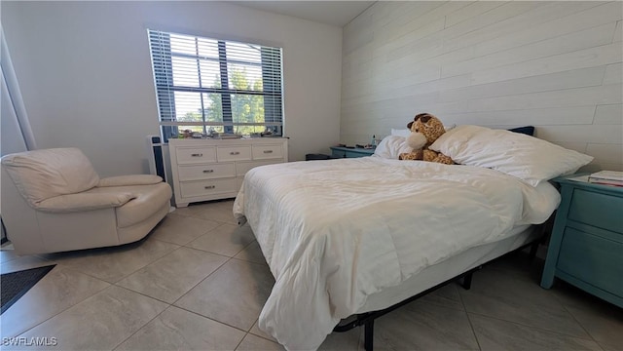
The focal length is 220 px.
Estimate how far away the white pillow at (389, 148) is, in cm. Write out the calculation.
Endpoints: (377, 145), (411, 150)
Physical span: about 33.6 cm
Apparent span = sqrt((411 - 377)^2 + (150 - 145)^2) = 34 px
Distance from the camera = focal length * physical span / apparent span = 220 * 33.6 / 34 = 217.4 cm
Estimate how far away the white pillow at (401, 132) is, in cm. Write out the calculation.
Endpoints: (390, 130), (410, 133)
Physical span: about 21.8 cm
Apparent span = sqrt((410 - 390)^2 + (133 - 130)^2) = 20 px
Distance from the camera = focal length * physical span / apparent span = 220 * 21.8 / 20 = 239.8 cm
